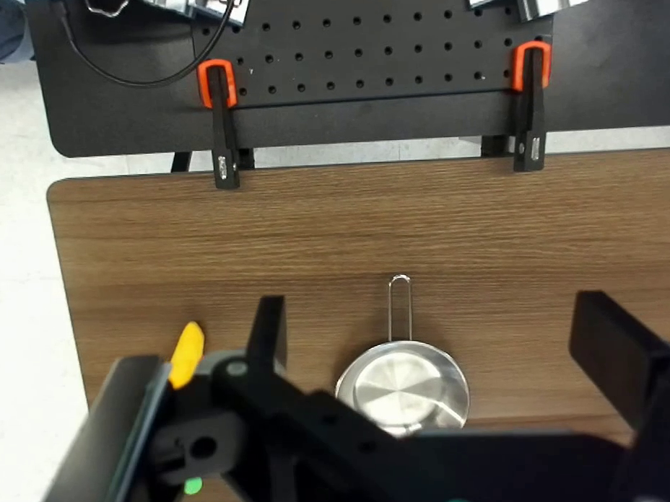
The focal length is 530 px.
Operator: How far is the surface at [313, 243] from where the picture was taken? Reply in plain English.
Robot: Approximately 507 millimeters.
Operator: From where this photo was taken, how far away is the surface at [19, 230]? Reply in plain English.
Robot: Roughly 1225 millimeters from the viewpoint.
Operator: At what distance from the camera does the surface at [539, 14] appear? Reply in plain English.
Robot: About 421 millimeters from the camera.
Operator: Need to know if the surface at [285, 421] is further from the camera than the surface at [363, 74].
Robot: no
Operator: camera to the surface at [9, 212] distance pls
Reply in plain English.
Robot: It's 1213 millimeters away.
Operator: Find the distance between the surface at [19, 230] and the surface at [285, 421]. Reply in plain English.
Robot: Estimated: 1341 millimeters.
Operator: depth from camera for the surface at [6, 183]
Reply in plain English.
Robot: It's 1195 millimeters away.
